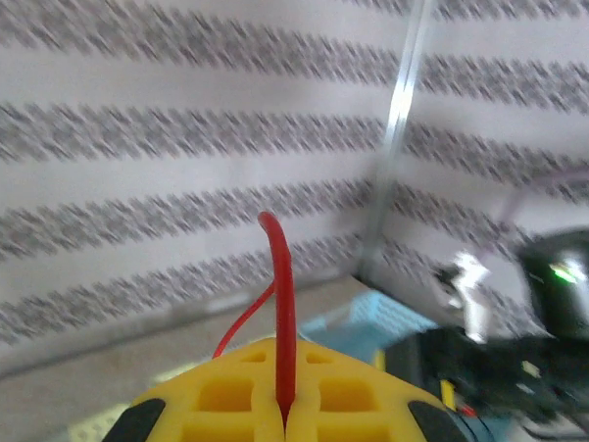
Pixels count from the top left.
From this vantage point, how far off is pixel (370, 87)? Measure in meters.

0.783

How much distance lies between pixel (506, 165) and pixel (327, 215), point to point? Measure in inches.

13.9

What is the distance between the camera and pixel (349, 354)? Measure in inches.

26.2

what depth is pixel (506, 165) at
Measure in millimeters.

691

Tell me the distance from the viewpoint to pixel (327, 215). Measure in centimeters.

84.8

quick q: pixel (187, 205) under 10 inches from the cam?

No

